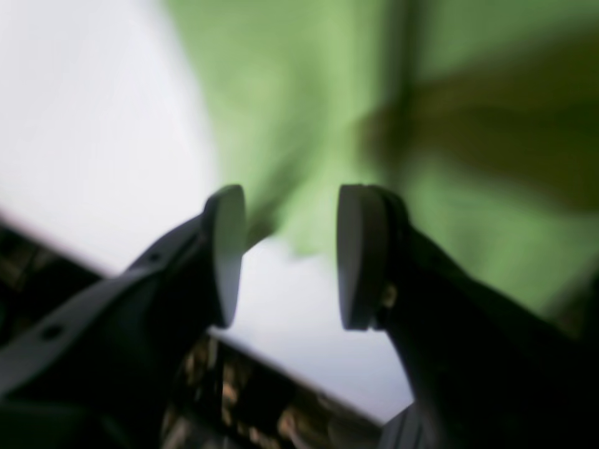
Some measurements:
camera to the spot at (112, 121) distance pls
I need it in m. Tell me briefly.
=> The camera sees the spot at (112, 121) at a depth of 0.246 m.
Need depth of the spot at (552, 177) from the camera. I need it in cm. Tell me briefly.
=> The camera is separated from the spot at (552, 177) by 12.0 cm.
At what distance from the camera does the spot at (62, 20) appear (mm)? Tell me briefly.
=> The range from the camera to the spot at (62, 20) is 189 mm.
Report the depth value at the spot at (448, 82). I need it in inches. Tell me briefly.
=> Seen from the camera, the spot at (448, 82) lies at a depth of 4.5 in.
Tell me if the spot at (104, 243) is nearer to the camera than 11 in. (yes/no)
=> no
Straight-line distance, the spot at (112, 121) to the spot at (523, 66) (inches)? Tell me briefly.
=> Measured point to point, the spot at (112, 121) and the spot at (523, 66) are 9.9 in apart.
